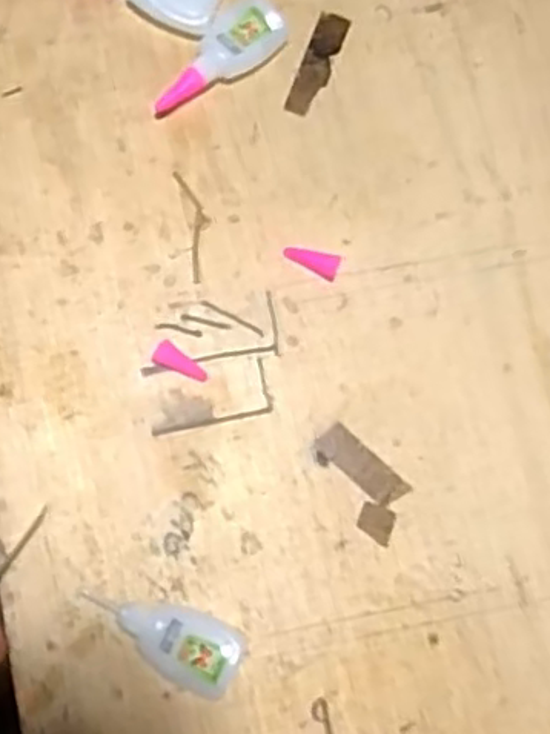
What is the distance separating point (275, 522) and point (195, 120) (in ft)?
0.841

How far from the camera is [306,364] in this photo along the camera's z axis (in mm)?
543

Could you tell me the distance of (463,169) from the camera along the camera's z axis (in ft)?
1.885

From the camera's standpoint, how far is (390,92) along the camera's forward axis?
0.578 meters

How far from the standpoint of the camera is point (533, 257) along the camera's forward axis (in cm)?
57.0

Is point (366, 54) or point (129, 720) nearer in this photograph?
point (129, 720)

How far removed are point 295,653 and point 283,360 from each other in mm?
171

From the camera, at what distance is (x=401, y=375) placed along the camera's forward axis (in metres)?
0.547

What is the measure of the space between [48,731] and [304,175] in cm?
36.3

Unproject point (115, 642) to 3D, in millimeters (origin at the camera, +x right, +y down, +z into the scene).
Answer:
(-91, 156, 498)

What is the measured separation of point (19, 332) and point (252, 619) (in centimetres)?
21.8

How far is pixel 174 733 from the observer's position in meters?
0.504

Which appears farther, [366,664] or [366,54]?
[366,54]

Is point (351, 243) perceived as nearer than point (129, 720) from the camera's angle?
No

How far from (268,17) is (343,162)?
0.348ft

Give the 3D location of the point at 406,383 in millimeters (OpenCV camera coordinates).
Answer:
(78, 9, 547)

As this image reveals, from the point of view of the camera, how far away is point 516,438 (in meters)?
0.550

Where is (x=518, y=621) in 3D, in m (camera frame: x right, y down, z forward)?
(0.139, 0.147, 0.534)

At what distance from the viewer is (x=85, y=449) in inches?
20.30

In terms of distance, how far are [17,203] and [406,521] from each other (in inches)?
11.98

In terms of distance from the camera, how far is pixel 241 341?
54.0 centimetres
